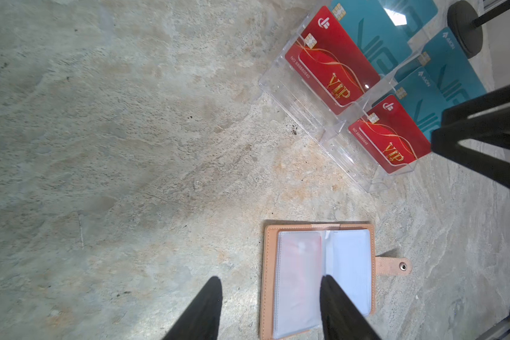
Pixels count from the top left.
Test item: indicate whether the red credit card @ column 326, row 56 is located left or right of the gripper.
Answer: Aligning the TCP with the red credit card @ column 326, row 56 requires a shift to the right.
How far should I advance the hand so its fingertips are level with the red credit card @ column 326, row 56?
Answer: Moving straight along its axis, the tool tip reaches the level of the red credit card @ column 326, row 56 after 169 millimeters.
To point my fingers straight at the red credit card @ column 326, row 56, up or down in my image?
Answer: In the wrist camera frame, the gripper points at the red credit card @ column 326, row 56 by going up.
